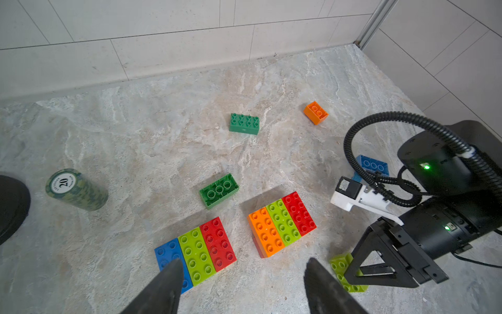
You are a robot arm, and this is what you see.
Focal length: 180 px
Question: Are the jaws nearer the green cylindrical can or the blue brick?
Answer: green cylindrical can

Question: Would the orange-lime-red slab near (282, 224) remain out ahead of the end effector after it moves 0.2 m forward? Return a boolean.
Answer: false

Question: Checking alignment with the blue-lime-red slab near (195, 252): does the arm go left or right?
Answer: left

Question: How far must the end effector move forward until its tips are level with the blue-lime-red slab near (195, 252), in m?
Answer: 0.101

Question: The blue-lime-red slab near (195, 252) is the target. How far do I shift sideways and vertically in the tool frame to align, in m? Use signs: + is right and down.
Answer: [-0.066, +0.120]

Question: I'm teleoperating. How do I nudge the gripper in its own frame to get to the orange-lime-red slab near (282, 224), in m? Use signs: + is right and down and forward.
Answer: [+0.059, +0.112, +0.141]

